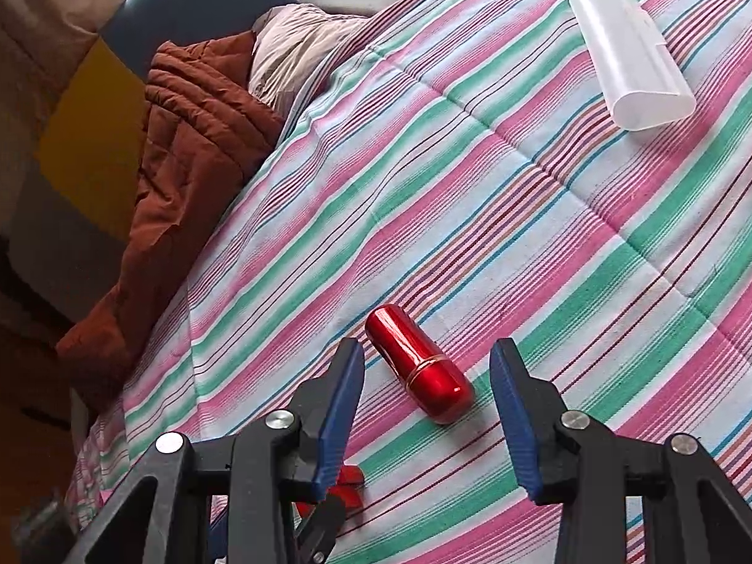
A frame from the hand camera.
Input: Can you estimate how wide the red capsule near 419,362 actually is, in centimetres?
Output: roughly 2.5 centimetres
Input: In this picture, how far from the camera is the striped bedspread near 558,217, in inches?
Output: roughly 7.6 inches
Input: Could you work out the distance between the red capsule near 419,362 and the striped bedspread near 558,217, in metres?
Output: roughly 0.104 metres
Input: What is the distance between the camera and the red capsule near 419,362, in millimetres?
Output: roughly 171 millimetres
